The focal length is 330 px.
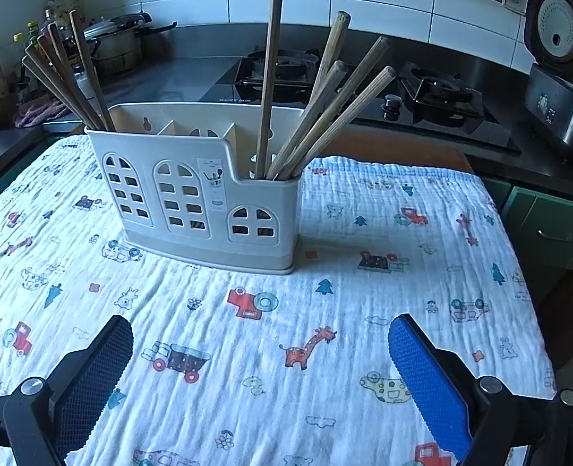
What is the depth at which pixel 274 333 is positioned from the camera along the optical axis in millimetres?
265

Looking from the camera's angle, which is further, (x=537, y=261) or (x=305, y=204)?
(x=537, y=261)

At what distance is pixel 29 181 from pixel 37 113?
0.371 m

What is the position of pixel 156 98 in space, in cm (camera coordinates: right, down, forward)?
(-30.7, -32.4, 69.4)

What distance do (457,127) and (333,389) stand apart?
0.658m

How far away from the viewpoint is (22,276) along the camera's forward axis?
0.285 metres

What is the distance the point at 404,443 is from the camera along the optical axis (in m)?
0.196

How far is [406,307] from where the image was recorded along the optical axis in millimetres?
289

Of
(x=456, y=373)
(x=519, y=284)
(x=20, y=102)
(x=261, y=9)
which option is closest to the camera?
(x=456, y=373)

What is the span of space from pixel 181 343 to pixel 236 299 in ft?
0.211

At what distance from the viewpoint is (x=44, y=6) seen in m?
0.704

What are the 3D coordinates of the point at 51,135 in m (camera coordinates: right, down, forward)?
(-0.602, -0.254, 0.658)

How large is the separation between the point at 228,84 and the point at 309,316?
0.658 m

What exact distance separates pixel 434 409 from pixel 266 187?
0.200 m

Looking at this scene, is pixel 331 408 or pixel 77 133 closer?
pixel 331 408

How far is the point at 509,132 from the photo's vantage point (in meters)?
0.674

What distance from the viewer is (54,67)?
183 millimetres

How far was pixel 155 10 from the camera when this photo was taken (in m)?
0.881

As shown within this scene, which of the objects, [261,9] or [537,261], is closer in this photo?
[537,261]

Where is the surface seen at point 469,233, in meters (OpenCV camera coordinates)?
(0.232, 0.001, 0.369)

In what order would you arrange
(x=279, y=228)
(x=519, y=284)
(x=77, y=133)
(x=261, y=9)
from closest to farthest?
(x=279, y=228) < (x=519, y=284) < (x=77, y=133) < (x=261, y=9)

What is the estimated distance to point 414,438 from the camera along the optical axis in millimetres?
199

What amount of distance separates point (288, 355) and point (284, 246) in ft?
0.317
